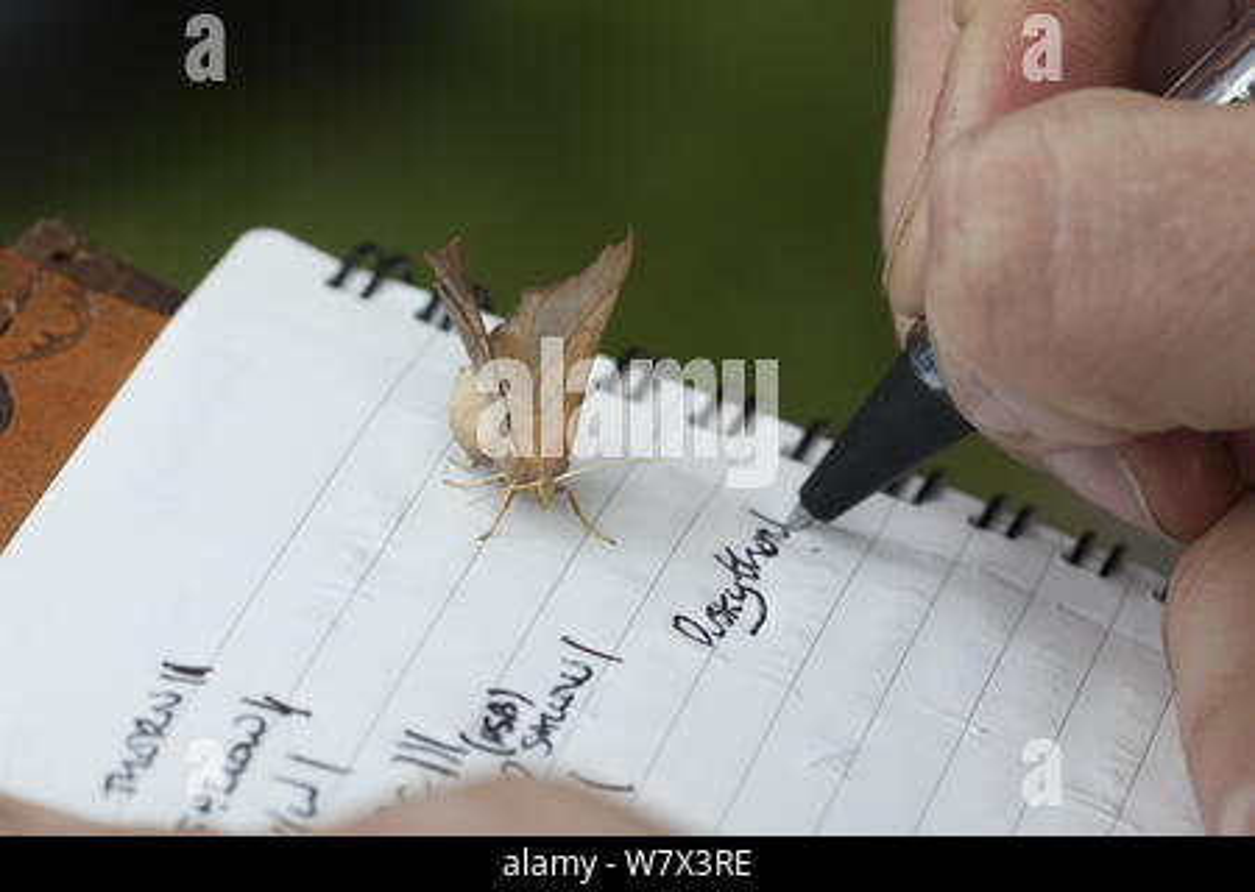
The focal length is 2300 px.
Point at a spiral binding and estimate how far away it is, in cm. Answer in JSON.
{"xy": [746, 411], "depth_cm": 20.2}
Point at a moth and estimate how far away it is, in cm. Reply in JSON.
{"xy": [528, 374], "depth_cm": 18.9}
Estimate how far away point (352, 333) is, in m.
0.20
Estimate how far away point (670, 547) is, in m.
0.19
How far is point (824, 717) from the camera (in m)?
0.18
